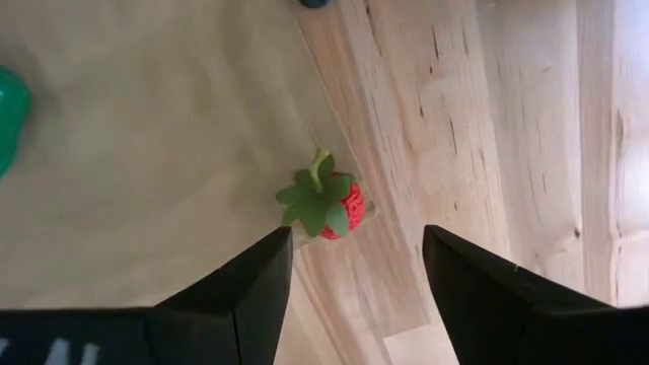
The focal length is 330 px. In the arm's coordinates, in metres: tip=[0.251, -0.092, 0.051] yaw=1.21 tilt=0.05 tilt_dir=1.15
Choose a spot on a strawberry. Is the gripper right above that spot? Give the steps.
Strawberry: at (322, 201)
Spot straight below the gripper: (348, 194)
Gap right in the picture ≈ -0.012 m
Gap up in the picture ≈ -0.003 m
Picture right, in the arm's axes = (cos(yaw), sin(yaw)) = (cos(1.21), sin(1.21)) = (0.353, 0.936)
Picture up, in the arm's axes = (-sin(yaw), cos(yaw)) = (-0.936, 0.353)
Move = gap right * picture right + gap up * picture up = -0.012 * (0.353, 0.936) + (-0.003) * (-0.936, 0.353) = (-0.001, -0.012) m
New position = tip + move = (0.251, -0.092) + (-0.001, -0.012) = (0.250, -0.104) m
Distance to move = sqrt((-0.001)^2 + (-0.012)^2) = 0.012 m
Lined up (within 0.02 m)? 0.012 < 0.02, so yes
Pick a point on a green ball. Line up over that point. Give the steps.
Green ball: at (14, 91)
Spot straight below the gripper: (348, 194)
Gap right in the picture ≈ -0.131 m
Gap up in the picture ≈ 0.044 m
Picture right, in the arm's axes = (cos(yaw), sin(yaw)) = (cos(1.21), sin(1.21)) = (0.353, 0.936)
Picture up, in the arm's axes = (-sin(yaw), cos(yaw)) = (-0.936, 0.353)
Move = gap right * picture right + gap up * picture up = -0.131 * (0.353, 0.936) + 0.044 * (-0.936, 0.353) = (-0.087, -0.107) m
New position = tip + move = (0.251, -0.092) + (-0.087, -0.107) = (0.164, -0.199) m
Distance to move = sqrt((-0.087)^2 + (-0.107)^2) = 0.138 m
Lined up already (within 0.02 m)? 0.138 >= 0.02, so no
